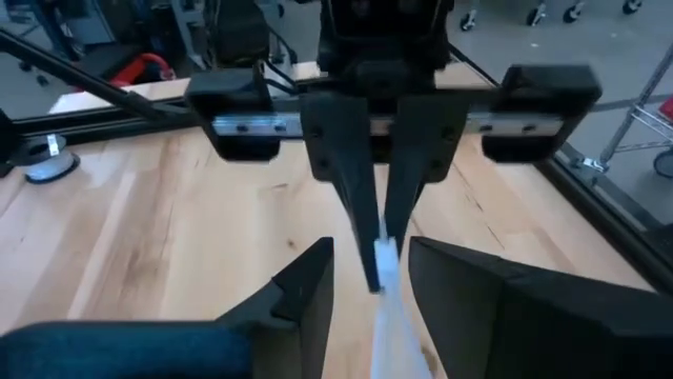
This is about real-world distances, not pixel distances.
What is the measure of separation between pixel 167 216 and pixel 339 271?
219 mm

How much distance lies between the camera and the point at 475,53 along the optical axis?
8.071 feet

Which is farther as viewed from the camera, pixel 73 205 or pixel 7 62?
pixel 7 62

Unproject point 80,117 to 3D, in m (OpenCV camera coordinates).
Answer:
(-0.414, -0.119, 0.541)

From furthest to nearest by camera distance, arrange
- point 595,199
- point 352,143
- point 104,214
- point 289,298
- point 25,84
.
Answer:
point 25,84 → point 104,214 → point 595,199 → point 352,143 → point 289,298

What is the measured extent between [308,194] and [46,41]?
2.516m

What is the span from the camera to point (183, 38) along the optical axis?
2.308m

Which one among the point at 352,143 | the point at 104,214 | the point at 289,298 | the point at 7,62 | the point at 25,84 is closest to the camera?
the point at 289,298

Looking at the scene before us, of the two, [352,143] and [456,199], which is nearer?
[352,143]

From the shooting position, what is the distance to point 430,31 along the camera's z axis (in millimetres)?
154

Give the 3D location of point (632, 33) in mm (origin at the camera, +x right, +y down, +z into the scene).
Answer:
(2212, -1193, 2543)

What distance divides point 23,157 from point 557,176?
688mm

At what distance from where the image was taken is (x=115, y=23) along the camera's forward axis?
2.105 metres

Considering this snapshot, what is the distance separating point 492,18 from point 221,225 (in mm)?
3340

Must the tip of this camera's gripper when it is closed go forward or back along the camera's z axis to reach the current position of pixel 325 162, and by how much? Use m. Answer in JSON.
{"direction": "forward", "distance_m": 0.062}

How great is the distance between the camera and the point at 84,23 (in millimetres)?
2061

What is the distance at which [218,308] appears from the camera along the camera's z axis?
0.314 metres

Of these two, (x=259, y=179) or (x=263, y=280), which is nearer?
(x=263, y=280)

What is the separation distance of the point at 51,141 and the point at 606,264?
688 mm

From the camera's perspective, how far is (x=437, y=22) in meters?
0.152

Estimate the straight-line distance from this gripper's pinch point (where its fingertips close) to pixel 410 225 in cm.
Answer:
27.6

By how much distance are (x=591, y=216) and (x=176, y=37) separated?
8.711 feet

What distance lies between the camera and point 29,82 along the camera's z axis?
7.563ft

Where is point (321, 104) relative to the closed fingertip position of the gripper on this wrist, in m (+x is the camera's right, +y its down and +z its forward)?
(-0.018, -0.056, 0.036)

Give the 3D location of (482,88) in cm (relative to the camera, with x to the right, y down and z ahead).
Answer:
(6.6, -4.7, 15.6)

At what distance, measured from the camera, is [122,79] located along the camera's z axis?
1.757 metres

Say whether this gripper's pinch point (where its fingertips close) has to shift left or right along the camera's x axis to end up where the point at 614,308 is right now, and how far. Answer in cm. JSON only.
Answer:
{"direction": "right", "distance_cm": 2.6}
